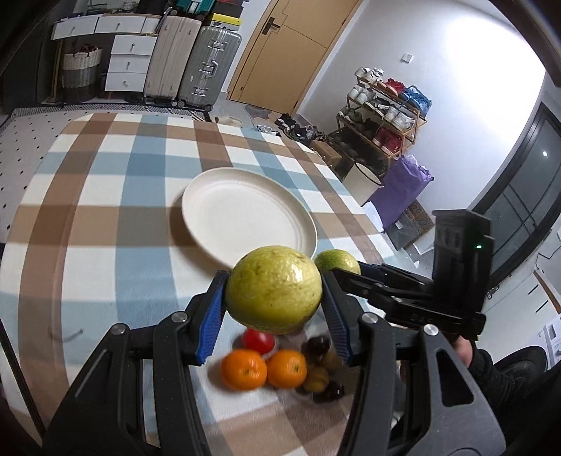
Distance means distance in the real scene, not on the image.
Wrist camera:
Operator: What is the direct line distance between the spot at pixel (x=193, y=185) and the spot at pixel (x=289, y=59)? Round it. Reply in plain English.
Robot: Taking depth into account, the spot at pixel (x=193, y=185) and the spot at pixel (x=289, y=59) are 2.80 metres apart.
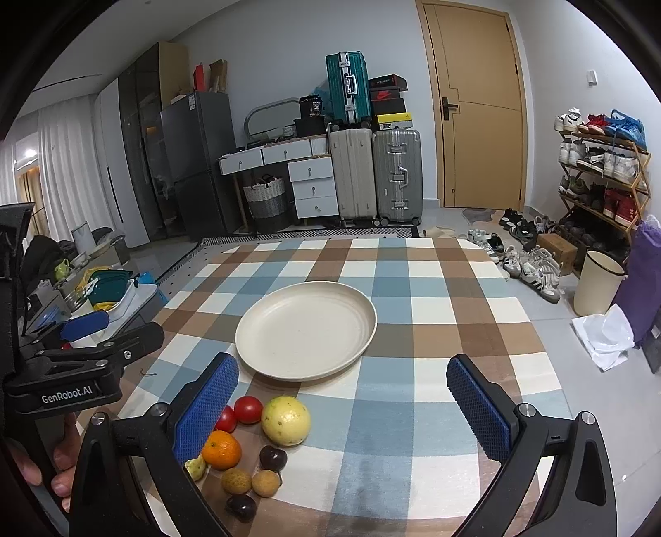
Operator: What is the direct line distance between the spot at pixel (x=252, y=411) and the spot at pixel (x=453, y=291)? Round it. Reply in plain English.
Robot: Taking depth into account, the spot at pixel (x=252, y=411) and the spot at pixel (x=453, y=291) are 0.35 metres apart.
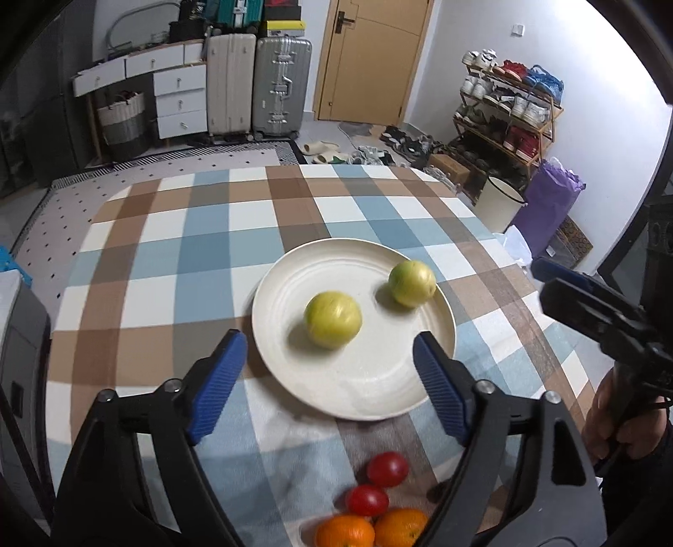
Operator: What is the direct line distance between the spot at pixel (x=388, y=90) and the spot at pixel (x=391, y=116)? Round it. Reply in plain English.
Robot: Taking depth into account, the spot at pixel (x=388, y=90) and the spot at pixel (x=391, y=116) are 0.34 metres apart.
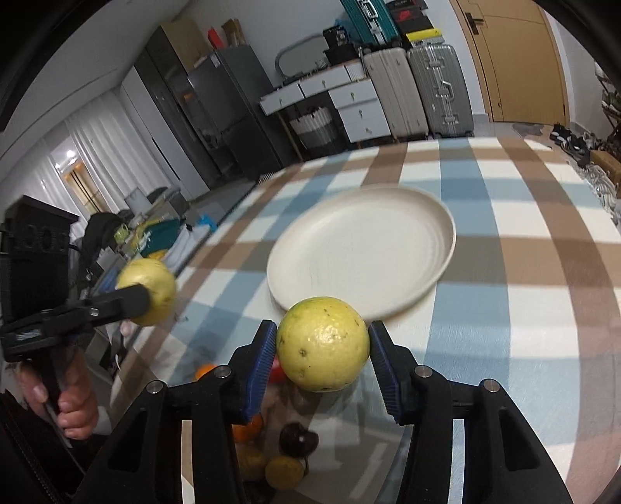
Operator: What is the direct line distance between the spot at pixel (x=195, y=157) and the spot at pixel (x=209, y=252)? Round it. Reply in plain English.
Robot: Taking depth into account, the spot at pixel (x=195, y=157) and the spot at pixel (x=209, y=252) are 2.85 metres apart.
